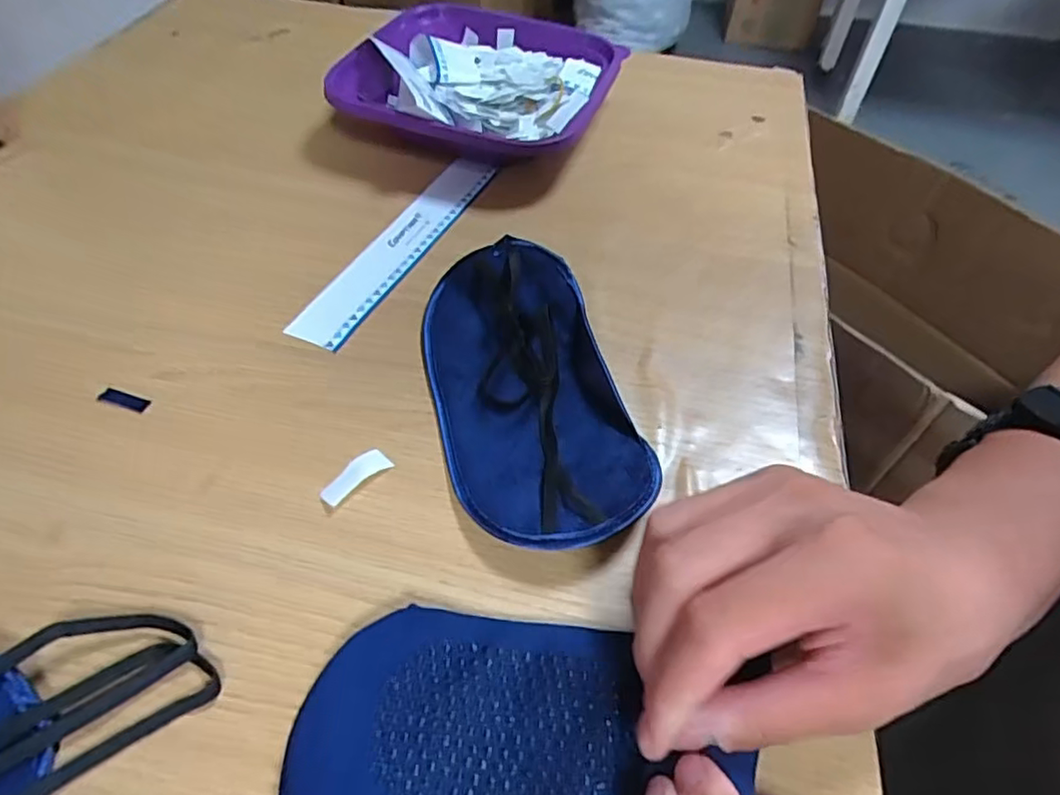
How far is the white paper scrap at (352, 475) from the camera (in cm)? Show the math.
Endpoints: (320, 500), (385, 455)
True span ≈ 3.5 cm
Span in the image = sqrt((385 - 320)^2 + (500 - 455)^2) = 79 px
Focal length ≈ 620 px
Depth = focal length * true span / span in the image = 620 * 3.5 / 79 = 27.5 cm
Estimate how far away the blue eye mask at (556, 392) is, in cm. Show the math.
Endpoints: (463, 257), (594, 545)
True span ≈ 15.3 cm
Span in the image = sqrt((594 - 463)^2 + (545 - 257)^2) = 316 px
Depth = focal length * true span / span in the image = 620 * 15.3 / 316 = 30.0 cm
